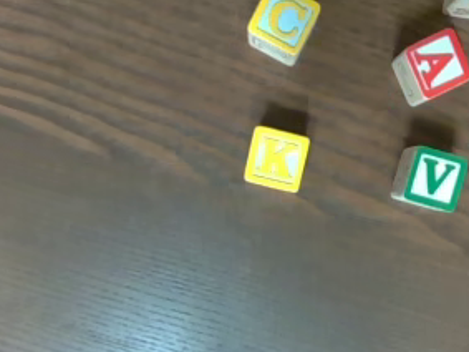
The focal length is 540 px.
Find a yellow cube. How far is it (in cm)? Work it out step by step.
Location: (279, 148)
Edges: (248, 152), (303, 166)
Span in pixels = sqrt((303 - 248)^2 + (166 - 152)^2) = 57 px
Physical span: about 3.0 cm
Distance = focal length * physical span / span in pixels = 540 * 3.0 / 57 = 28.4 cm
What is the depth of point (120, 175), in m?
0.314
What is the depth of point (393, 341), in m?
0.335
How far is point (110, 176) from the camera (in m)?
0.314
